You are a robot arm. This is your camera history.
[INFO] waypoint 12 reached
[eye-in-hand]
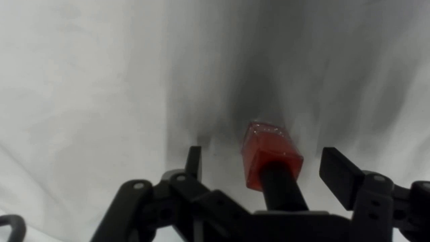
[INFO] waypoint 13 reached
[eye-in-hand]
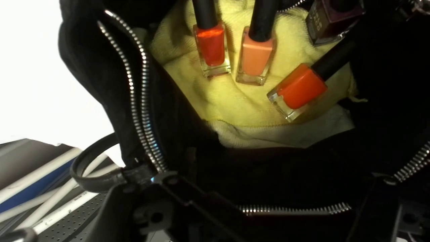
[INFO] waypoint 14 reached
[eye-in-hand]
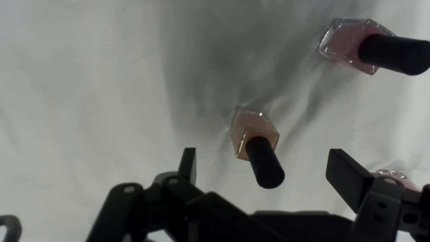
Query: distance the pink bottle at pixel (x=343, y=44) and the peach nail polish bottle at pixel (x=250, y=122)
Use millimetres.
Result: 81
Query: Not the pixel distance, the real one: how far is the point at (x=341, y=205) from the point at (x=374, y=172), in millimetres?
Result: 48
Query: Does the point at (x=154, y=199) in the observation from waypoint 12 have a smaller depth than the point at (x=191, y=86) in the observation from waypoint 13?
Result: Yes
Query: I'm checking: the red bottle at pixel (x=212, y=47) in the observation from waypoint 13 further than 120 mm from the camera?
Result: Yes
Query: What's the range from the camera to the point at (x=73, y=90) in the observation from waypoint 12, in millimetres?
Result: 169
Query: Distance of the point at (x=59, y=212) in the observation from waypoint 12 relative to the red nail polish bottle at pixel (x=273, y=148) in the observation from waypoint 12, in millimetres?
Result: 185
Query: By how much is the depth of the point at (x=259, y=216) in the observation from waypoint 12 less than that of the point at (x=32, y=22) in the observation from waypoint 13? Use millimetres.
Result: 226
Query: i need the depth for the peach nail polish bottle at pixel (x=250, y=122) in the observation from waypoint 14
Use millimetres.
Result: 186
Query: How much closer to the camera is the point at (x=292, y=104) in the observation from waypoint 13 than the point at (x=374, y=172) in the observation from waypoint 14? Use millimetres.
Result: 34
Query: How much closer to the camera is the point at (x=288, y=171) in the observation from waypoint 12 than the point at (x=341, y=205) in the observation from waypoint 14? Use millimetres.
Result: 138
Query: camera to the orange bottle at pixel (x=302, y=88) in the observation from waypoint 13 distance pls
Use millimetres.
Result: 200
